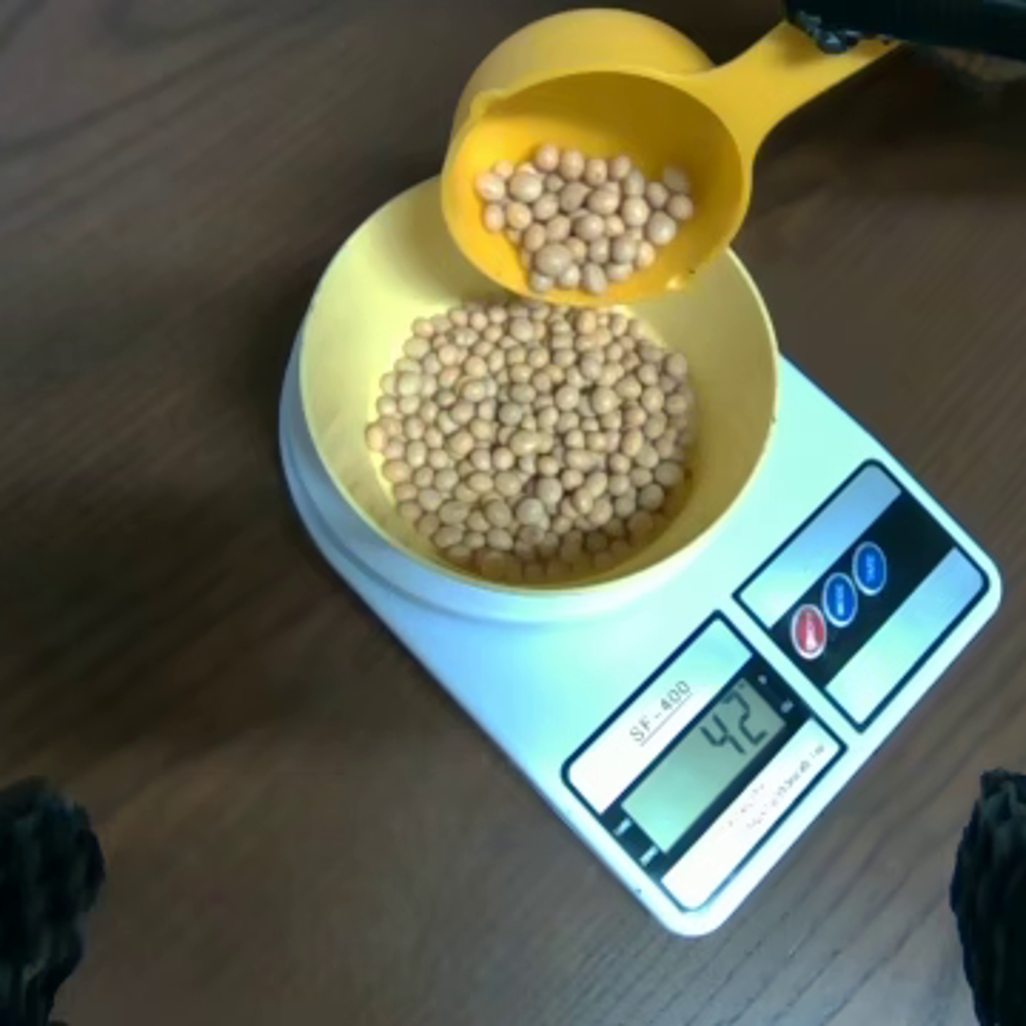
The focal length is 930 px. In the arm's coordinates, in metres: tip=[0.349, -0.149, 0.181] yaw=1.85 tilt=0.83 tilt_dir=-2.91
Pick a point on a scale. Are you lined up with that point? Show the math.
Scale: at (887, 468)
Where the gripper would land if lowered straight down: (500, 866)
Gap right in the picture ≈ 0.122 m
Gap up in the picture ≈ 0.122 m
Picture right, in the arm's axes = (cos(yaw), sin(yaw)) = (cos(1.85), sin(1.85)) = (-0.276, 0.961)
Picture up, in the arm's axes = (-sin(yaw), cos(yaw)) = (-0.961, -0.276)
Move = gap right × picture right + gap up × picture up = 0.122 × (-0.276, 0.961) + 0.122 × (-0.961, -0.276) = (-0.151, 0.084) m
Target = tip + move = (0.349, -0.149) + (-0.151, 0.084) = (0.198, -0.065) m
Length of the move = √((-0.151)² + 0.084²) = 0.173 m
Lined up (within 0.02 m)? 0.173 ≥ 0.02, so no
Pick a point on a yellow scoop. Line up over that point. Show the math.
Yellow scoop: at (597, 172)
Where the gripper would land if lowered straight down: (500, 866)
Gap right in the picture ≈ 0.016 m
Gap up in the picture ≈ 0.139 m
Picture right, in the arm's axes = (cos(yaw), sin(yaw)) = (cos(1.85), sin(1.85)) = (-0.276, 0.961)
Picture up, in the arm's axes = (-sin(yaw), cos(yaw)) = (-0.961, -0.276)
Move = gap right × picture right + gap up × picture up = 0.016 × (-0.276, 0.961) + 0.139 × (-0.961, -0.276) = (-0.138, -0.023) m
Target = tip + move = (0.349, -0.149) + (-0.138, -0.023) = (0.211, -0.172) m
Length of the move = √((-0.138)² + (-0.023)²) = 0.140 m
Lined up before the move (within 0.02 m)? 0.140 ≥ 0.02, so no
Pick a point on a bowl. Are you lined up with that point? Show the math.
Bowl: at (340, 360)
Where the gripper would land if lowered straight down: (500, 866)
Gap right in the picture ≈ -0.047 m
Gap up in the picture ≈ 0.127 m
Picture right, in the arm's axes = (cos(yaw), sin(yaw)) = (cos(1.85), sin(1.85)) = (-0.276, 0.961)
Picture up, in the arm's axes = (-sin(yaw), cos(yaw)) = (-0.961, -0.276)
Move = gap right × picture right + gap up × picture up = -0.047 × (-0.276, 0.961) + 0.127 × (-0.961, -0.276) = (-0.109, -0.080) m
Target = tip + move = (0.349, -0.149) + (-0.109, -0.080) = (0.240, -0.229) m
Length of the move = √((-0.109)² + (-0.080)²) = 0.135 m
Lined up (within 0.02 m)? 0.135 ≥ 0.02, so no
